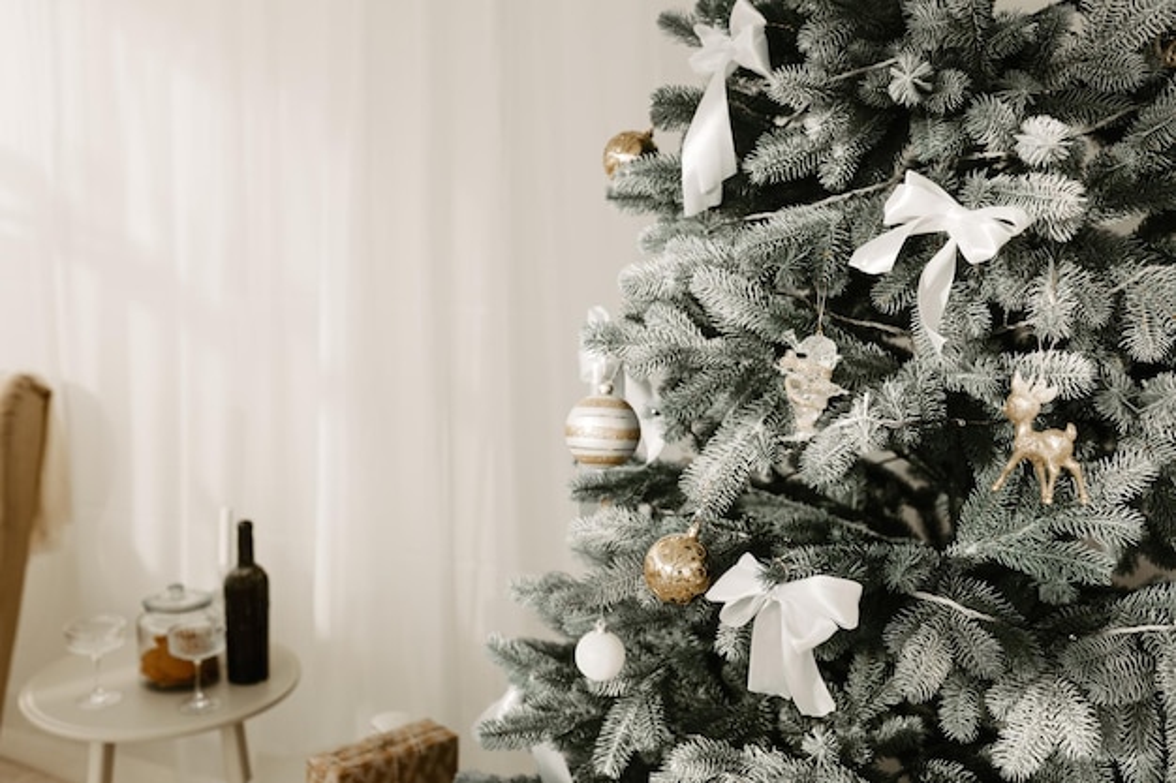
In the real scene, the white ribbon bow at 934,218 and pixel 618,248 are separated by 3 feet, point to point.
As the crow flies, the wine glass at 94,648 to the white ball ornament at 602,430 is 4 feet.
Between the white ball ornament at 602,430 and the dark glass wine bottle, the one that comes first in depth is the white ball ornament.
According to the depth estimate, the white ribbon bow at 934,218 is 5 feet from the camera.
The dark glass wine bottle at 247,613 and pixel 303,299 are 2 feet apart.
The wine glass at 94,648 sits 8 feet from the camera.
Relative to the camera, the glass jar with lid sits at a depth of 8 feet.
